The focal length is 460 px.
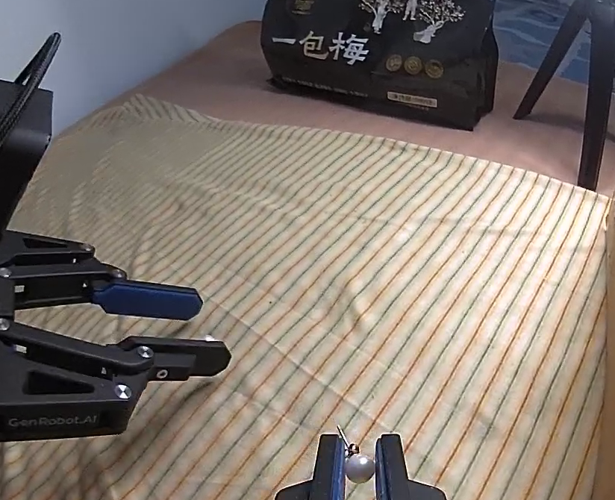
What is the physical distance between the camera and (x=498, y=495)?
156 mm

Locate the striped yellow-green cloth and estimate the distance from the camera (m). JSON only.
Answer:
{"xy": [369, 282], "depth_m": 0.254}

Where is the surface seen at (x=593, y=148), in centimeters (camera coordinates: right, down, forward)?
(21.6, -8.9, 30.2)

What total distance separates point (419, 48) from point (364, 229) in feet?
0.641

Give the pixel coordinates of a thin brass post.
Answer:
(345, 439)

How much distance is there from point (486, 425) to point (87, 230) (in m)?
0.316

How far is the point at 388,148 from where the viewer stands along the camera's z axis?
36.1 centimetres

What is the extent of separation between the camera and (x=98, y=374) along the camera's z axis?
0.158 m

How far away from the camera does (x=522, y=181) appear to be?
30.9 centimetres

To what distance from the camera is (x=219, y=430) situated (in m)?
0.200

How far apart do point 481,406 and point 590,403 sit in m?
0.055

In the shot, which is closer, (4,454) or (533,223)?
(4,454)

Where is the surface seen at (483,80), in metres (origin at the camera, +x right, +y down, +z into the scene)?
(0.148, -0.155, 0.366)

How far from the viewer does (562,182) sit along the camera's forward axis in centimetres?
30.1

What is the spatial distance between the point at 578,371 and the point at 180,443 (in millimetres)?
197

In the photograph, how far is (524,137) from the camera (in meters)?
0.372

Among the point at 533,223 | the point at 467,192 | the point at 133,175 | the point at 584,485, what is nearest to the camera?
the point at 584,485

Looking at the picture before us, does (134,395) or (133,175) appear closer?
(134,395)

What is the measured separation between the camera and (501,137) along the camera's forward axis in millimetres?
373
